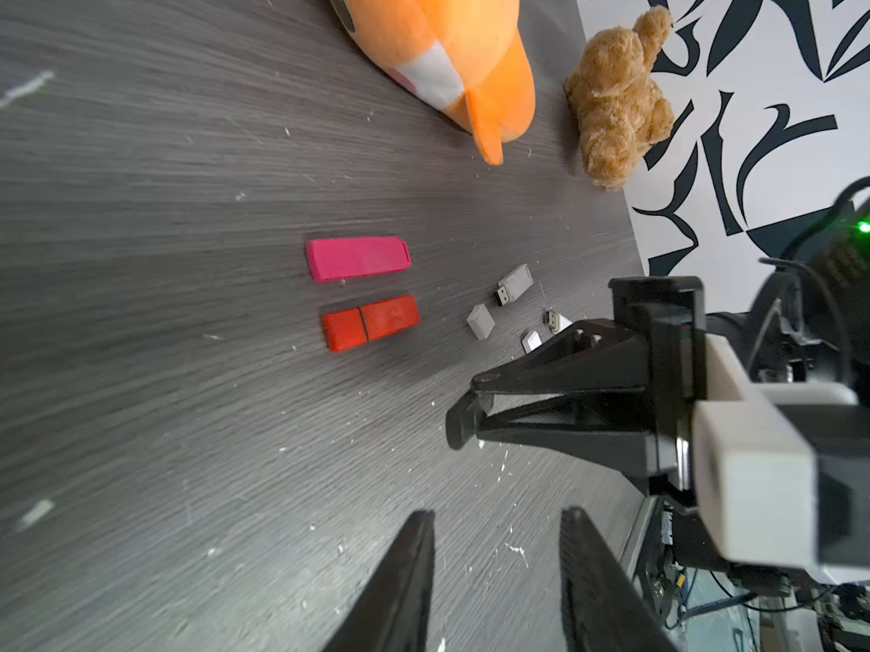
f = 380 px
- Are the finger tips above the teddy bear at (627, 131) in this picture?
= no
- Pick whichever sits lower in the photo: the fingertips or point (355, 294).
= the fingertips
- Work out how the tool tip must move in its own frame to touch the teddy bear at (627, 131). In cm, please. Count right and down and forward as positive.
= +15.2, -6.5, +40.8
